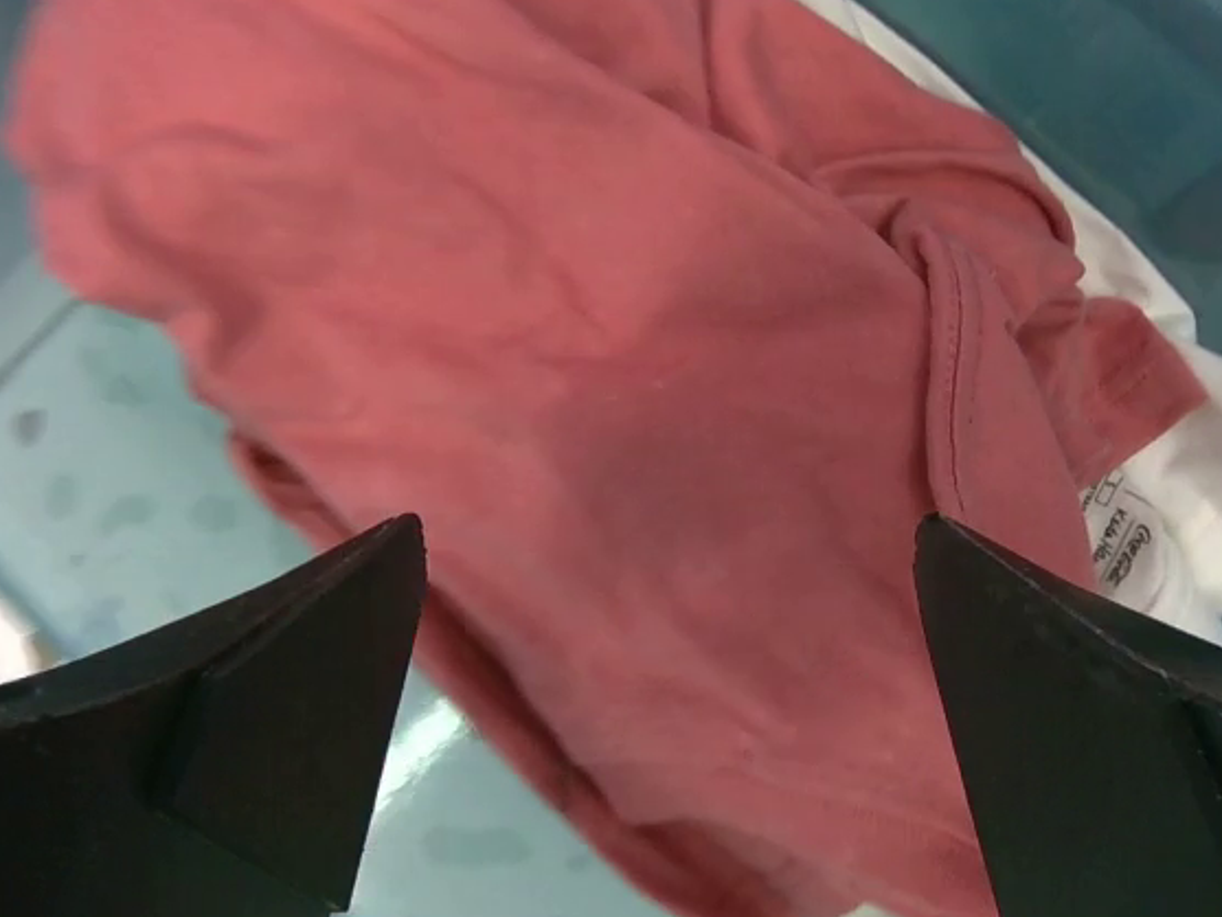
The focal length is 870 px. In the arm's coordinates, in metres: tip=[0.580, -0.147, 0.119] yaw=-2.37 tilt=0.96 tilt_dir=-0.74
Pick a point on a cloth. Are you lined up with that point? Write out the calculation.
Cloth: at (523, 235)
Spot straight below the gripper: (684, 534)
Gap right in the image ≈ -0.032 m
Gap up in the image ≈ 0.062 m
Image right, in the arm's axes = (cos(yaw), sin(yaw)) = (cos(-2.37), sin(-2.37)) = (-0.717, -0.697)
Image up, in the arm's axes = (-sin(yaw), cos(yaw)) = (0.697, -0.717)
Move = gap right × image right + gap up × image up = -0.032 × (-0.717, -0.697) + 0.062 × (0.697, -0.717) = (0.066, -0.022) m
Goal = tip + move = (0.580, -0.147) + (0.066, -0.022) = (0.646, -0.169) m
Length of the move = √(0.066² + (-0.022)²) = 0.070 m
Lined up (within 0.02 m)? 0.070 ≥ 0.02, so no
